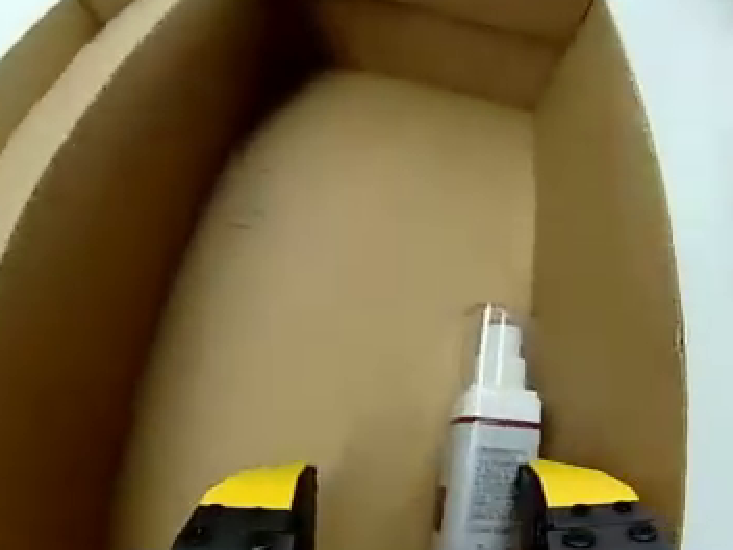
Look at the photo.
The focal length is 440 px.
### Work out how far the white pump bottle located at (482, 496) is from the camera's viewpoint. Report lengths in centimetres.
11.4 cm.

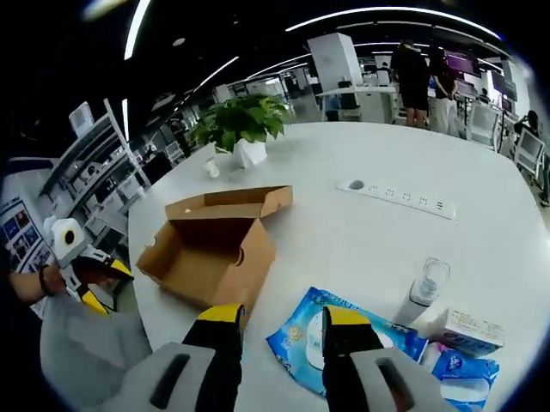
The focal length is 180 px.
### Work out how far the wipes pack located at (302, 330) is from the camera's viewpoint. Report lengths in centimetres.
19.0 cm.

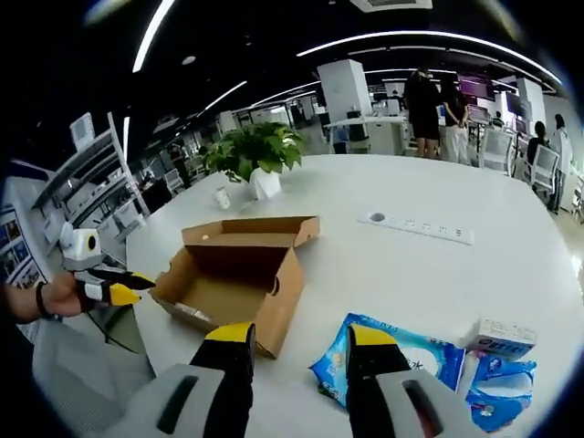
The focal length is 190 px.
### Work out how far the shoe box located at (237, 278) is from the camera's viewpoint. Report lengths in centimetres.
39.8 cm.

